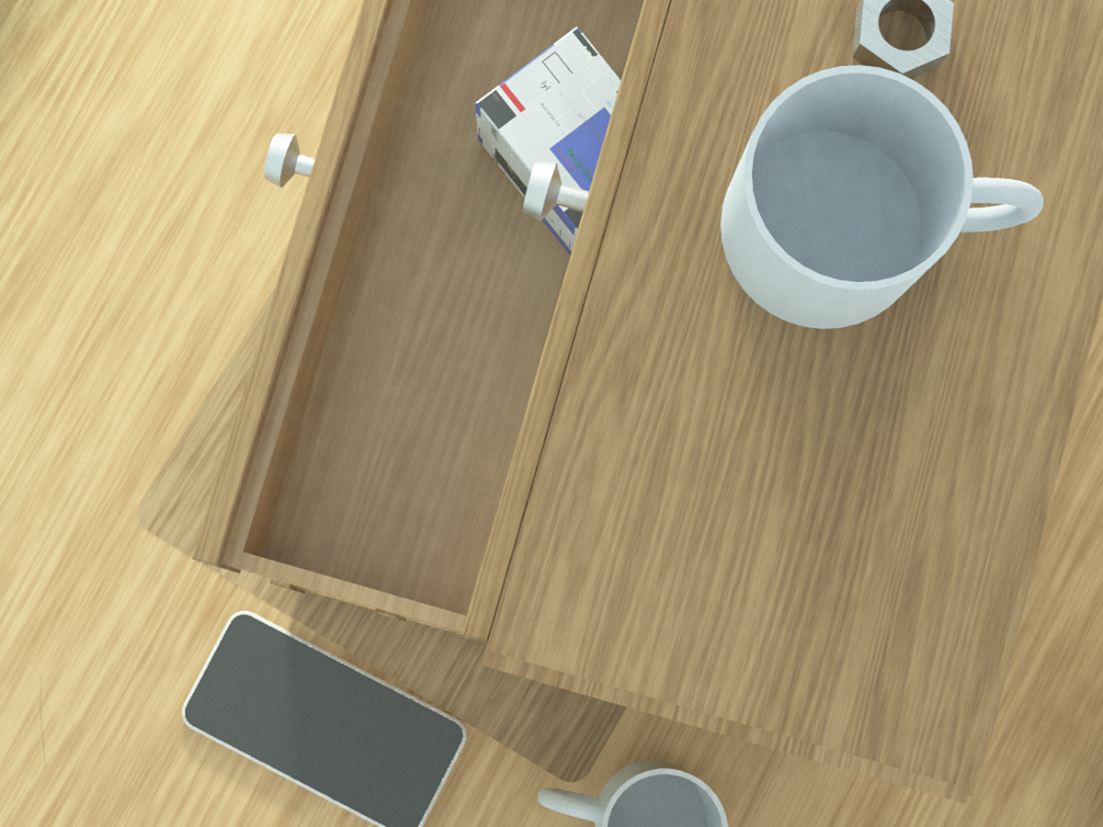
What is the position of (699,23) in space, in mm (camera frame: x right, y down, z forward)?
(65, -171, 883)

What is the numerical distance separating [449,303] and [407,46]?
13.4 cm

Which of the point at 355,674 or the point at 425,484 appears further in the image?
the point at 355,674

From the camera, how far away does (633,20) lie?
42.12 inches

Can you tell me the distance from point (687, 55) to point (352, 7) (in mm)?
440

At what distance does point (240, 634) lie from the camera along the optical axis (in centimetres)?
121.1

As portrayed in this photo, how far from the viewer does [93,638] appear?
1218 mm

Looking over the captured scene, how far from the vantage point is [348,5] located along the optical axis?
1.269 metres

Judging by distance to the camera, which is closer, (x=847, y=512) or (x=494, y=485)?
(x=847, y=512)

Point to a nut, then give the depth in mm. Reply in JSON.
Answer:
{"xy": [894, 58], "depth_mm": 862}

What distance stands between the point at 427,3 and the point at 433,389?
0.206m

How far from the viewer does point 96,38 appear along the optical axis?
4.145ft

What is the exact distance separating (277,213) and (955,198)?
56.1cm

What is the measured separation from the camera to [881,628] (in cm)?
85.2

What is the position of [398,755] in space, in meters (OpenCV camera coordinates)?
(-0.091, 0.204, 1.204)

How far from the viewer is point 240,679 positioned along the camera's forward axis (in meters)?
1.208

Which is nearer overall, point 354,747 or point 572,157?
point 572,157

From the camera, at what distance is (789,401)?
0.863 metres
